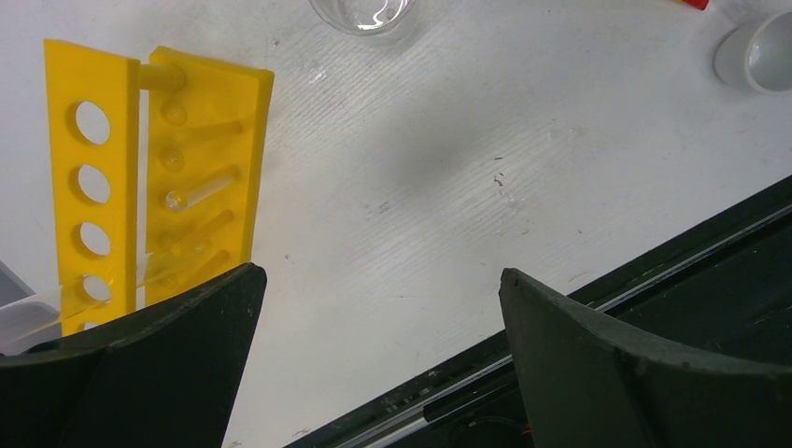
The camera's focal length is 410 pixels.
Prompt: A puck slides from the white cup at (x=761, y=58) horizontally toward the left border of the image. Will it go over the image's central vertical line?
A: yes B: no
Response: A

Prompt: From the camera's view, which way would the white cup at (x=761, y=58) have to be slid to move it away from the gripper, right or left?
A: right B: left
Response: A

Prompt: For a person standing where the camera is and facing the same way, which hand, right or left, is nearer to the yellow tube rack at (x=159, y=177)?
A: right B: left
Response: B

